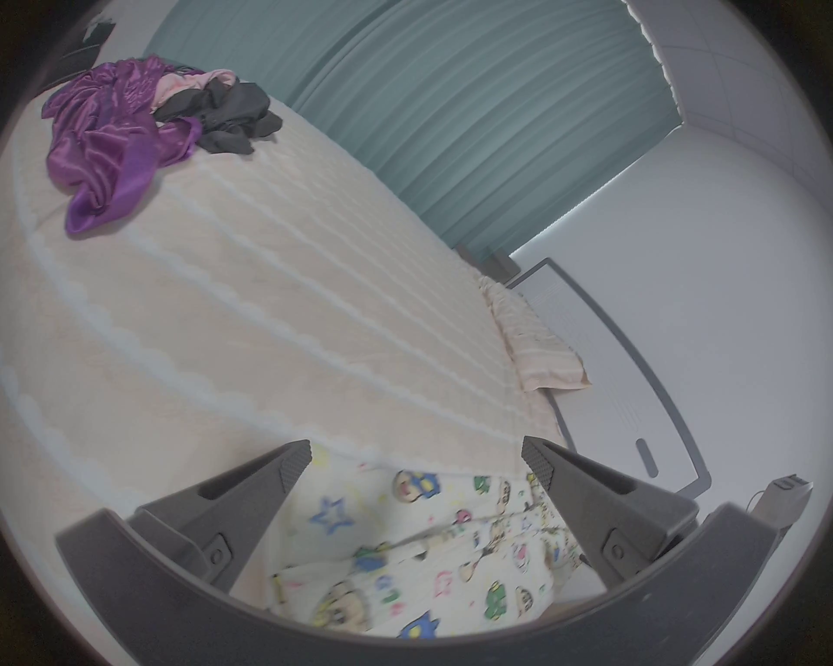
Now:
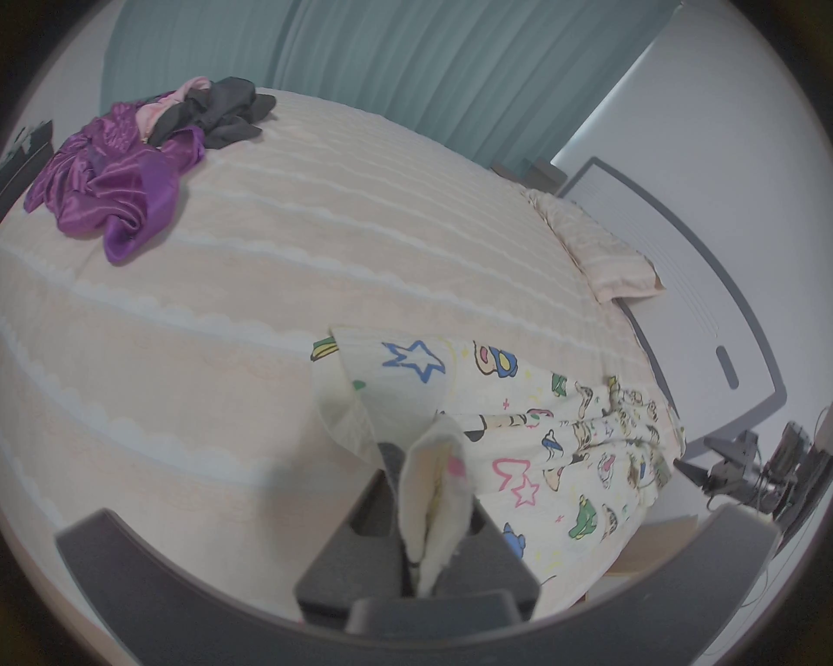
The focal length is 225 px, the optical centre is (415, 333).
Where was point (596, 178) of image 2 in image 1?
[546, 277]
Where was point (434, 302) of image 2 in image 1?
[347, 375]
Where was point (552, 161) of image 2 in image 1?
[511, 255]
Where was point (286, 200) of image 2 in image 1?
[241, 231]
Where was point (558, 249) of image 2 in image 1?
[494, 336]
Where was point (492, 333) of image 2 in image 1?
[400, 414]
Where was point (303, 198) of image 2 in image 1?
[257, 235]
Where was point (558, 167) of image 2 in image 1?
[515, 261]
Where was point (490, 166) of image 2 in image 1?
[455, 245]
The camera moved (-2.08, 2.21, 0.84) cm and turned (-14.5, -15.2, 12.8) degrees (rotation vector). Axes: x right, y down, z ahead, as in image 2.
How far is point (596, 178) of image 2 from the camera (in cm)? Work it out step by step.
In image 1: (546, 277)
Lens distortion: too large to triangulate
Depth by eye ≈ 85.8 cm
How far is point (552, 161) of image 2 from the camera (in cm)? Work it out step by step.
In image 1: (511, 255)
Lens distortion: too large to triangulate
Depth by eye ≈ 116.8 cm
